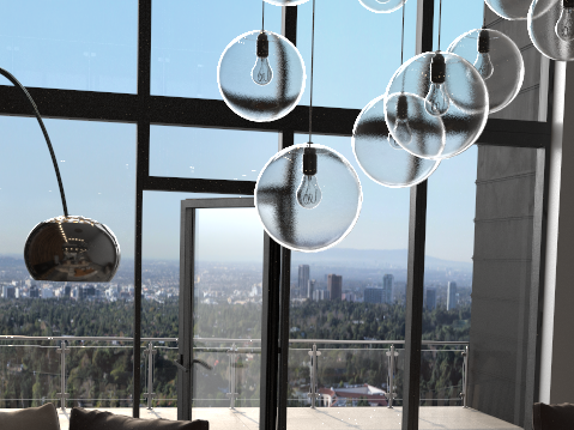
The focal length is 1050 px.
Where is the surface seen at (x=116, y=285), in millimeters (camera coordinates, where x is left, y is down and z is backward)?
(1011, 425, -6303)

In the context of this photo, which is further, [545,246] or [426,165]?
[545,246]

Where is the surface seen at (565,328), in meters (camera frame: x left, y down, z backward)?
(-1.77, 0.72, -6.57)

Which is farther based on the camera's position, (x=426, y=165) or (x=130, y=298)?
(x=130, y=298)

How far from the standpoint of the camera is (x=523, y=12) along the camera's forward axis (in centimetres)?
274

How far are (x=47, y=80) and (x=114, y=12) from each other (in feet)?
1.83

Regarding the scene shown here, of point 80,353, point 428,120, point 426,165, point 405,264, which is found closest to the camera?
point 428,120

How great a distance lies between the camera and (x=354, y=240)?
260 inches

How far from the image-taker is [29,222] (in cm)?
622

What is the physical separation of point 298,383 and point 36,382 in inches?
62.2

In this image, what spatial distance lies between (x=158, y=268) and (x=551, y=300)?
1744 cm

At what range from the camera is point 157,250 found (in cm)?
2344

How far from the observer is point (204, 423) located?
4.47m

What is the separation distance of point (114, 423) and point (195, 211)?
2.53 metres

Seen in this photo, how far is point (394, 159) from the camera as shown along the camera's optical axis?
8.55 feet

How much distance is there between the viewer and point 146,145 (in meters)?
6.27

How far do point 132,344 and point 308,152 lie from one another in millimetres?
4232

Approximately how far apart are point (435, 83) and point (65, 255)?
5.28 feet

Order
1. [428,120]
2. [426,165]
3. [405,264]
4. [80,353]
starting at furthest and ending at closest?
[405,264], [80,353], [426,165], [428,120]

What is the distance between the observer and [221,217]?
22.4ft

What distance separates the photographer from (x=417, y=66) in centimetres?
235

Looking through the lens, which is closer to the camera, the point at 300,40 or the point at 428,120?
the point at 428,120

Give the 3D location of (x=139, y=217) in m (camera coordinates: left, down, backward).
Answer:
(0.86, 0.02, -6.24)
